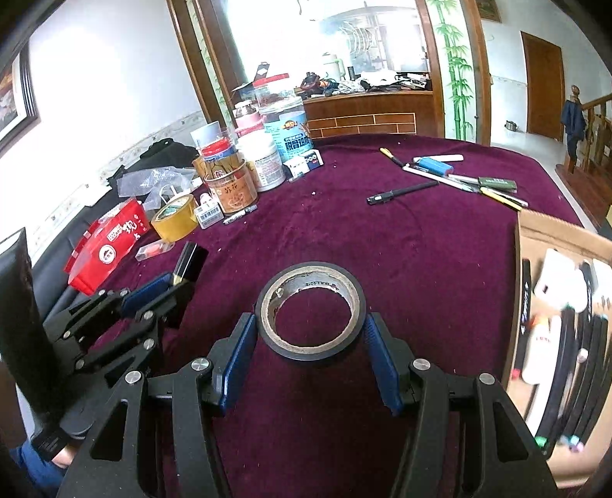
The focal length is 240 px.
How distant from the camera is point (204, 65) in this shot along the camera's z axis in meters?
1.21

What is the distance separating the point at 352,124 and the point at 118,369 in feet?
4.07

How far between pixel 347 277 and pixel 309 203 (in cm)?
28.5

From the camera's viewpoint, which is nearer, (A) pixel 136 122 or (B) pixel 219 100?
(A) pixel 136 122

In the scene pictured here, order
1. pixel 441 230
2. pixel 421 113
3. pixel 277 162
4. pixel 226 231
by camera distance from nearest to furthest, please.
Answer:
pixel 441 230, pixel 226 231, pixel 277 162, pixel 421 113

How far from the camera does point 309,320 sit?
0.23 m

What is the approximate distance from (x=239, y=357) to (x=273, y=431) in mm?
123

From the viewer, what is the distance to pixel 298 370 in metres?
0.19

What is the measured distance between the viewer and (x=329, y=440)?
136 mm

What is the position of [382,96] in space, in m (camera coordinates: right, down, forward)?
(0.355, -0.721, 0.911)

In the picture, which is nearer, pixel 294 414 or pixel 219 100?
pixel 294 414

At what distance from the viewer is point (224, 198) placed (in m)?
0.41

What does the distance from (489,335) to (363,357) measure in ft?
0.40

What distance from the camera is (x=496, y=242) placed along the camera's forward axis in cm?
23.5

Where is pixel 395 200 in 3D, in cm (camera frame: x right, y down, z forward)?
(13.9, -7.6, 34.8)

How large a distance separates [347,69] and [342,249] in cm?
121.0

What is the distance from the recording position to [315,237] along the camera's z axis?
0.32 metres

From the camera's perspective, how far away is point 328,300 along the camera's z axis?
0.789ft

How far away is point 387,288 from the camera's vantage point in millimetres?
233

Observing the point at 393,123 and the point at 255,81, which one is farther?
the point at 393,123

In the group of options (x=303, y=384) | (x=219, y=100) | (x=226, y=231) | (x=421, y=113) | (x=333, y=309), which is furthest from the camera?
(x=219, y=100)

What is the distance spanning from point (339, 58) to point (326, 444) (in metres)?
1.47

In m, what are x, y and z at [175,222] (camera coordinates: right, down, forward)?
(-0.250, -0.053, 0.405)
